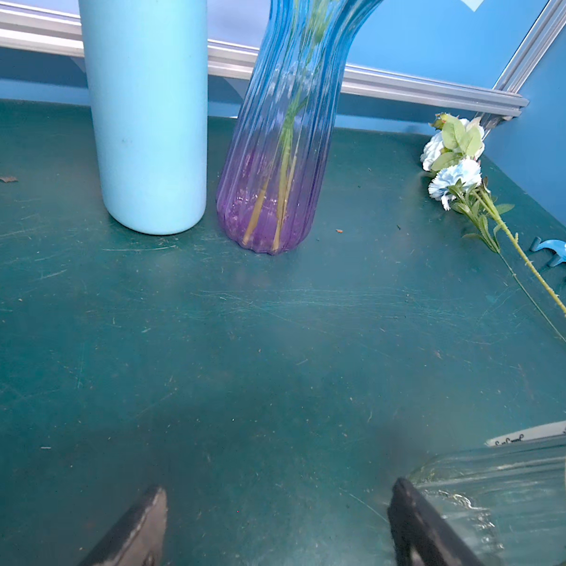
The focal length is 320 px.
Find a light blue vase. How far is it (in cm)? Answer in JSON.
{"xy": [144, 38], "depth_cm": 19.2}
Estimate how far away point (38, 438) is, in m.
0.189
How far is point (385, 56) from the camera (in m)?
0.511
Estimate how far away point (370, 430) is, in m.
0.246
